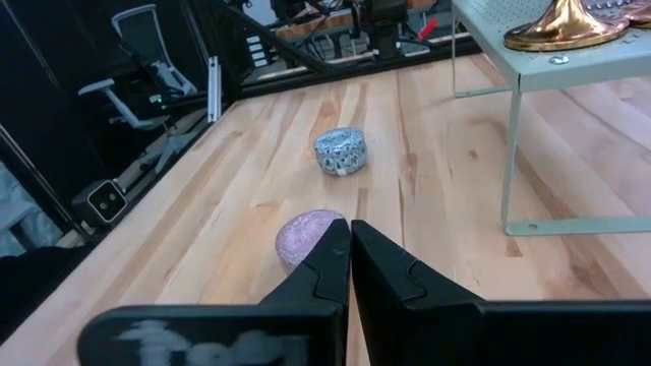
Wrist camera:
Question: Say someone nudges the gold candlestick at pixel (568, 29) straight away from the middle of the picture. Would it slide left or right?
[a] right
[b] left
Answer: [a] right

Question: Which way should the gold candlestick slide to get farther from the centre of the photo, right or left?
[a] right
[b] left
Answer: [a] right

